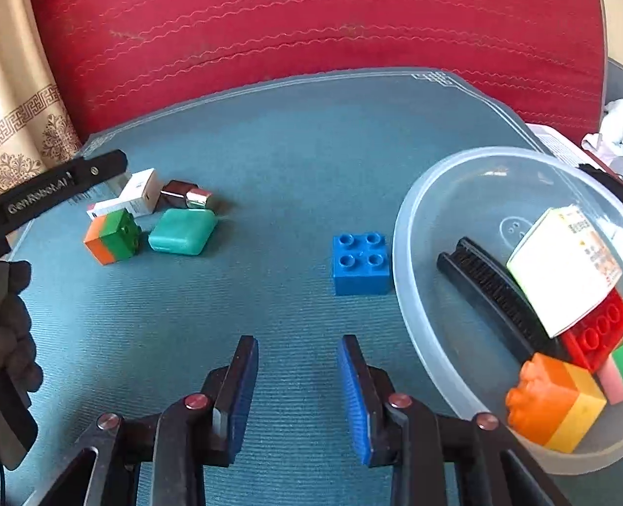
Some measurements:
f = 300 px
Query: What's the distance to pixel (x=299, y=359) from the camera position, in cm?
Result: Roughly 15.0 cm
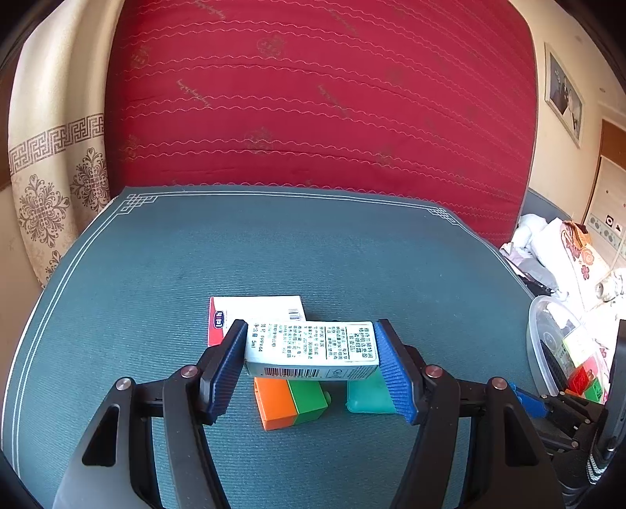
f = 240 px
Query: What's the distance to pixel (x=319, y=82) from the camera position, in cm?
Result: Roughly 42.4 cm
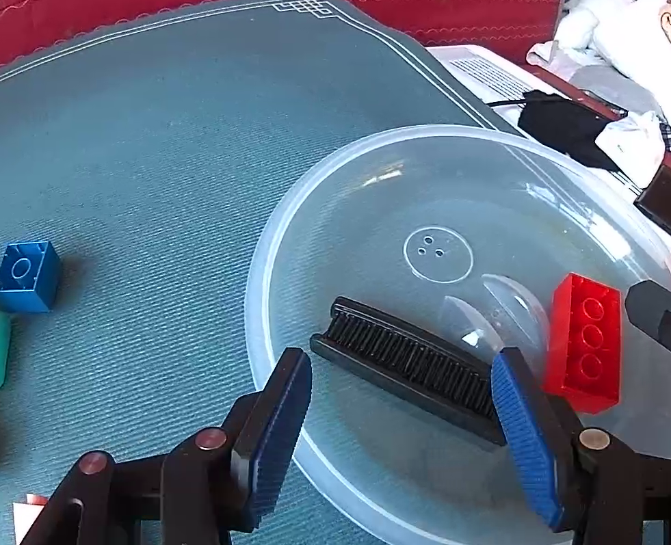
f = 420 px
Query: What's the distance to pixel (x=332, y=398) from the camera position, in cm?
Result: Roughly 17.0 cm
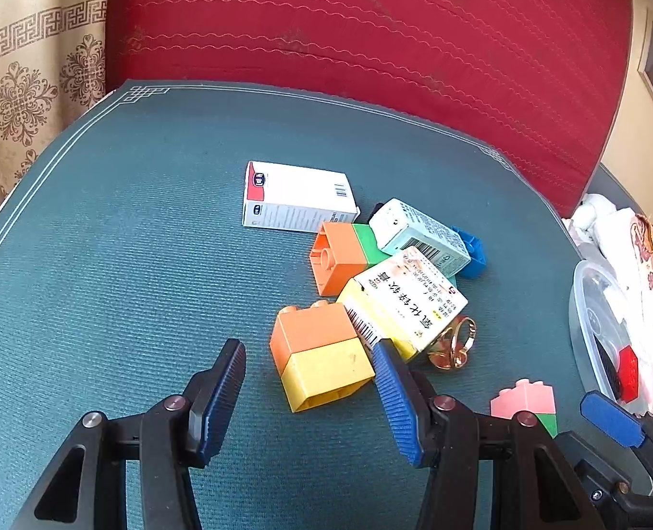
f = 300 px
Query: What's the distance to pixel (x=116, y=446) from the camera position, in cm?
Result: Roughly 5.5 cm
